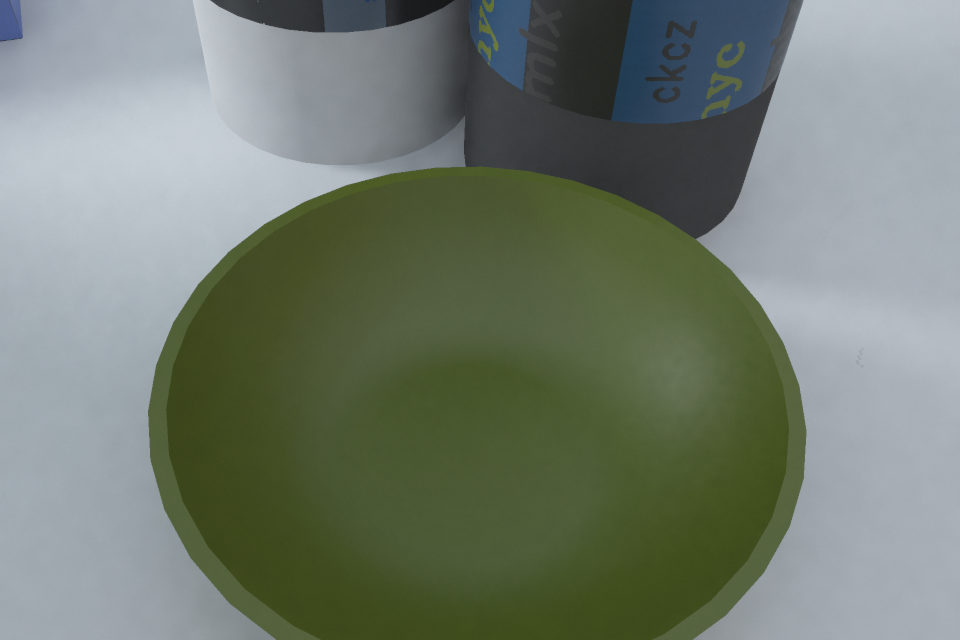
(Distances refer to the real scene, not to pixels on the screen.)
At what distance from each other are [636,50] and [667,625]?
0.112 m

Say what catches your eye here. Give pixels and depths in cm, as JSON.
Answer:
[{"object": "bowl", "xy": [476, 418], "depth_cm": 20.0}]

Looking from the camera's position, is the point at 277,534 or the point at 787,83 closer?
the point at 277,534

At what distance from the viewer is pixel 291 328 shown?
20.0 centimetres

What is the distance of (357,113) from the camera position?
246mm

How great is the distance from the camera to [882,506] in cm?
19.6

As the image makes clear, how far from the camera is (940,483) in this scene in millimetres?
200

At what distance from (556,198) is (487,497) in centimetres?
6.6

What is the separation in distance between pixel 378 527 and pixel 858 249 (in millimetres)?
142

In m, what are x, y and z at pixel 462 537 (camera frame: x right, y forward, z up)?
(-0.003, 0.182, -0.041)

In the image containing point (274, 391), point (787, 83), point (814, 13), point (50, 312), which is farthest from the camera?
point (814, 13)

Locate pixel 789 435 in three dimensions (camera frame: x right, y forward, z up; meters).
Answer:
(0.054, 0.168, -0.020)

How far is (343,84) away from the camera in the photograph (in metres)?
0.238

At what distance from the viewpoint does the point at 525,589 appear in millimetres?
176

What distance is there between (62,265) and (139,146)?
0.045 meters

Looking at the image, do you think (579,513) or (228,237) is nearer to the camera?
(579,513)

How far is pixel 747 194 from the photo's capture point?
0.843ft

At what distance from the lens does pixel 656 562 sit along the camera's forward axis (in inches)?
6.79
